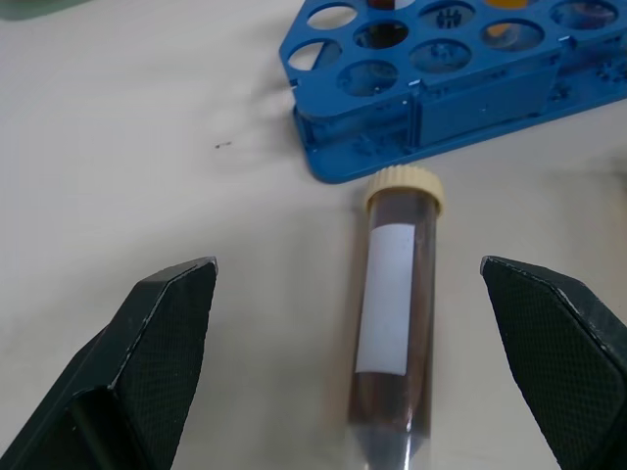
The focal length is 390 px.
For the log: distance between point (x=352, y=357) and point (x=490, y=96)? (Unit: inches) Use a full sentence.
The 3D distance between point (x=352, y=357) and point (x=490, y=96) comes to 5.5 inches.
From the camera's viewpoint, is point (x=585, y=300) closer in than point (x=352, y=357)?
Yes.
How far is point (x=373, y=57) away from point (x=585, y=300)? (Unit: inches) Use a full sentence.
The actual distance between point (x=373, y=57) and point (x=585, y=300) is close to 6.2 inches.
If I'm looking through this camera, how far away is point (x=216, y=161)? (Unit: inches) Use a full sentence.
Point (x=216, y=161) appears at a camera distance of 9.1 inches.
